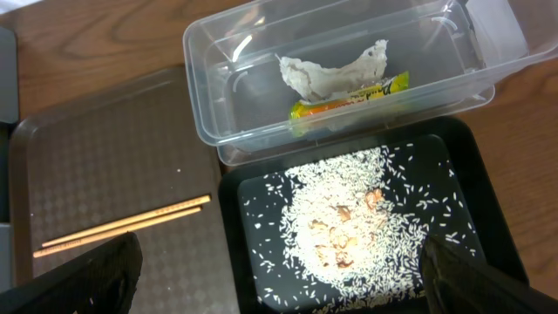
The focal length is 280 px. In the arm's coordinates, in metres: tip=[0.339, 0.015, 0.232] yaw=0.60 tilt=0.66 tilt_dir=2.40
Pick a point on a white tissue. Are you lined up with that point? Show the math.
White tissue: at (315, 81)
Going straight down, the gripper lands at: (312, 228)
Offset right in the image ~ 0.008 m
Offset up in the image ~ 0.168 m
Image right, in the arm's axes = (cos(yaw), sin(yaw)) = (cos(0.60), sin(0.60)) = (0.825, 0.565)
Image up, in the arm's axes = (-sin(yaw), cos(yaw)) = (-0.565, 0.825)
Move = offset right * image right + offset up * image up = 0.008 * (0.825, 0.565) + 0.168 * (-0.565, 0.825) = (-0.088, 0.143) m
New position = tip + move = (0.339, 0.015) + (-0.088, 0.143) = (0.251, 0.158) m
Length of the move = sqrt((-0.088)**2 + 0.143**2) = 0.168 m
Lined up (within 0.02 m)? 0.168 >= 0.02, so no
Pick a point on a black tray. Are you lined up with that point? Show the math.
Black tray: at (446, 130)
Going straight down, the gripper lands at: (312, 228)
Offset right in the image ~ 0.150 m
Offset up in the image ~ 0.107 m
Image right, in the arm's axes = (cos(yaw), sin(yaw)) = (cos(0.60), sin(0.60)) = (0.825, 0.565)
Image up, in the arm's axes = (-sin(yaw), cos(yaw)) = (-0.565, 0.825)
Move = offset right * image right + offset up * image up = 0.150 * (0.825, 0.565) + 0.107 * (-0.565, 0.825) = (0.063, 0.173) m
New position = tip + move = (0.339, 0.015) + (0.063, 0.173) = (0.402, 0.188) m
Length of the move = sqrt(0.063**2 + 0.173**2) = 0.184 m
Lined up (within 0.02 m)? 0.184 >= 0.02, so no
